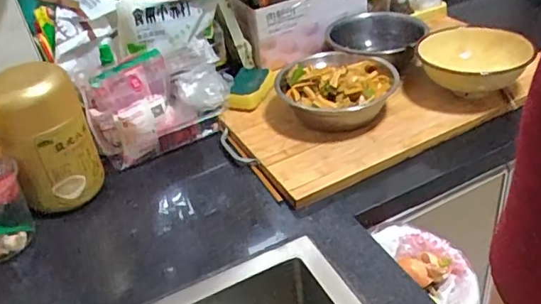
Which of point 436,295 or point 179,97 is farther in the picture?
point 179,97

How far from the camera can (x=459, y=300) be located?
629 millimetres

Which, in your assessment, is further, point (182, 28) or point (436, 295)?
point (182, 28)

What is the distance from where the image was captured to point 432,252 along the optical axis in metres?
0.709

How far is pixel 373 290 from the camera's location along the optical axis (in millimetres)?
576

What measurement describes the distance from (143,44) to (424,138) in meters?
0.421

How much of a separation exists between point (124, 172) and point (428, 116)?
46.4 centimetres

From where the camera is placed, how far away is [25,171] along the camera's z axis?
66.0 centimetres

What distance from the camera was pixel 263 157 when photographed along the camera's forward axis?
76.4 cm

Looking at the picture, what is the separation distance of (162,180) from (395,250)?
1.184 ft

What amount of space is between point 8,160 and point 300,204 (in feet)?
1.182

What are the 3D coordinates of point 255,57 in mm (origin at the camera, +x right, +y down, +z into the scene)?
(-26, -166, 933)

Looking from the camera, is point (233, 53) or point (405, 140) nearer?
point (405, 140)

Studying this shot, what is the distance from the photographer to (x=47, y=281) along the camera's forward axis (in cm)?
71.8

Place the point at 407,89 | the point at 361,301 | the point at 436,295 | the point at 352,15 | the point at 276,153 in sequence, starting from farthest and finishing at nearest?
the point at 352,15, the point at 407,89, the point at 276,153, the point at 436,295, the point at 361,301

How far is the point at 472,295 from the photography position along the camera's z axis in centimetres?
62.7

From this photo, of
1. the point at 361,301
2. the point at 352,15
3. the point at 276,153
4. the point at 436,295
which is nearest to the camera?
the point at 361,301

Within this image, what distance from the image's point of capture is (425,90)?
0.856 metres

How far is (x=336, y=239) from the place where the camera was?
2.116 feet

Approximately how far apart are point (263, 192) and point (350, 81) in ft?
0.713

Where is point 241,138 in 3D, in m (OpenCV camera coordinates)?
(-0.043, -0.020, 0.808)

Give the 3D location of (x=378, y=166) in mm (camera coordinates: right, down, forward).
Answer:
(149, 20, 735)

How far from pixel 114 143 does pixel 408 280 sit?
467 mm
